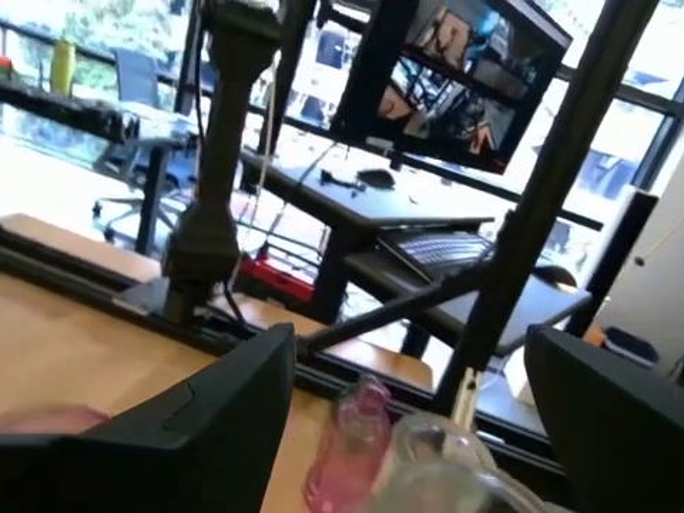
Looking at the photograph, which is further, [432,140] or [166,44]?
[166,44]

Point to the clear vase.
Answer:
(441, 463)

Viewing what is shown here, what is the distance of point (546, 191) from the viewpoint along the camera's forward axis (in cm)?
44.8

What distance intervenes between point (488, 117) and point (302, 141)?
2.411 meters

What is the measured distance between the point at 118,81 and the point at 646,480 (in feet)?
9.626

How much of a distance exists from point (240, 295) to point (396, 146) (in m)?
0.433

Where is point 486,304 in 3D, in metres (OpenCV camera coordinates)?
(0.160, 0.053, 0.499)

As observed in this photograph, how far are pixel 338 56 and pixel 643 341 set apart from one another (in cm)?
281.9

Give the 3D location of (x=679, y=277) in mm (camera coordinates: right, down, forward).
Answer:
(2160, 132, 2818)

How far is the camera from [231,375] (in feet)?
0.253

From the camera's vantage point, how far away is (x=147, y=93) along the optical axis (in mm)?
2809

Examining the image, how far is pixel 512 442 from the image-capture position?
591mm

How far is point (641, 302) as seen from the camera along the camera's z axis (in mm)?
2901

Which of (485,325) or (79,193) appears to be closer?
(485,325)

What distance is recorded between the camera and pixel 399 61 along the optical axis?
2.665 feet

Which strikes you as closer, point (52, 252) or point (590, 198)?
point (52, 252)

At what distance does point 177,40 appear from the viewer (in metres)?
3.241

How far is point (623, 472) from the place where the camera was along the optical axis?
0.069m
